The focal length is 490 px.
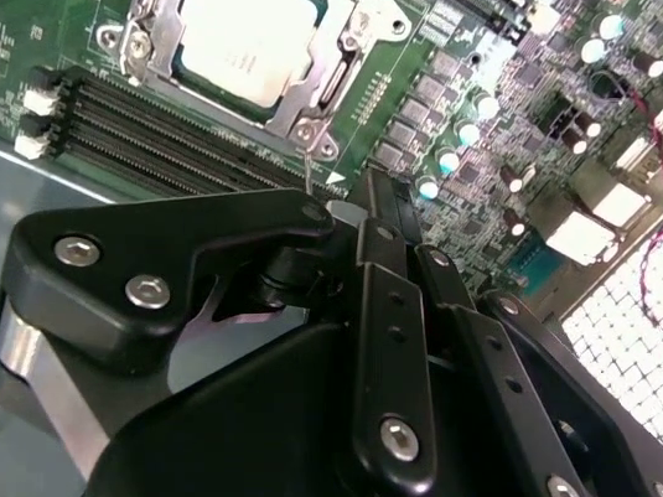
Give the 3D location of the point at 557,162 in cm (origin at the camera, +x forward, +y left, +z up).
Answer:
(20.4, -9.6, 3.6)

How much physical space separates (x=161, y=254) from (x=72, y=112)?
149 millimetres

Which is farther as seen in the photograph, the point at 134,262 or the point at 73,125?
the point at 73,125

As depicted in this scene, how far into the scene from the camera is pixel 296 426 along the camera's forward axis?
0.068 metres

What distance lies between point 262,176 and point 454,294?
122 millimetres

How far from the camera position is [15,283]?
2.74 inches

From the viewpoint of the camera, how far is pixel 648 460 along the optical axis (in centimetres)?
8.4

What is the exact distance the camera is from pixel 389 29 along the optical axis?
6.98 inches

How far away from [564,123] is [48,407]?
0.612 feet

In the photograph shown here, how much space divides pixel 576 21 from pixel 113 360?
0.187m

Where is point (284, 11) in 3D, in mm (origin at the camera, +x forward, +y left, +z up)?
(169, 17, 83)

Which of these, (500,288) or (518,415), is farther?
(500,288)

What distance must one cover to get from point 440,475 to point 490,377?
19 mm

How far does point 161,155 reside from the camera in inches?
8.21

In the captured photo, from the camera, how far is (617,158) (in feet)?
0.613

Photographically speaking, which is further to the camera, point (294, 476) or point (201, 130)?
point (201, 130)

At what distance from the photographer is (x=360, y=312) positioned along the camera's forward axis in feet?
0.279

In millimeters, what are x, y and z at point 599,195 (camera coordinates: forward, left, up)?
(185, -103, 21)

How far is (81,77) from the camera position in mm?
185

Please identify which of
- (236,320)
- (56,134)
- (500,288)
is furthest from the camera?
(500,288)

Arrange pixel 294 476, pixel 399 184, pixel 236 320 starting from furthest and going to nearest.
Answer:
1. pixel 399 184
2. pixel 236 320
3. pixel 294 476

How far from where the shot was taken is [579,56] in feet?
0.590

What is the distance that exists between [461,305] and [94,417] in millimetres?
74
